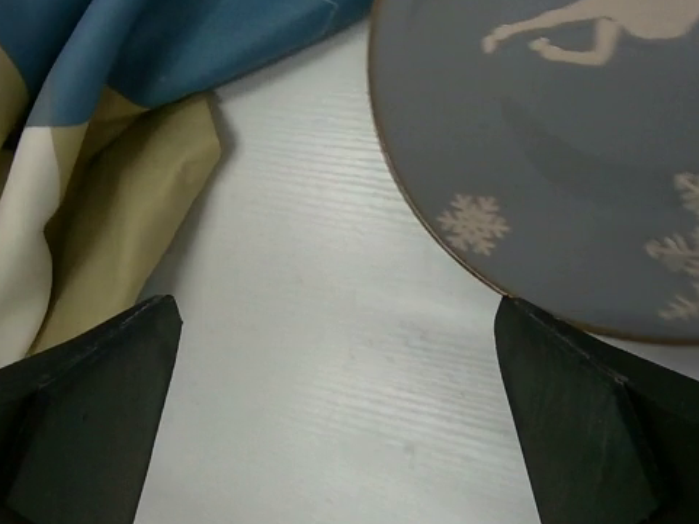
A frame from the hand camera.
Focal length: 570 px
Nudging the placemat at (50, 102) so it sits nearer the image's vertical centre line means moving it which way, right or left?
Right.
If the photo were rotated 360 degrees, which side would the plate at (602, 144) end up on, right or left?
Right.
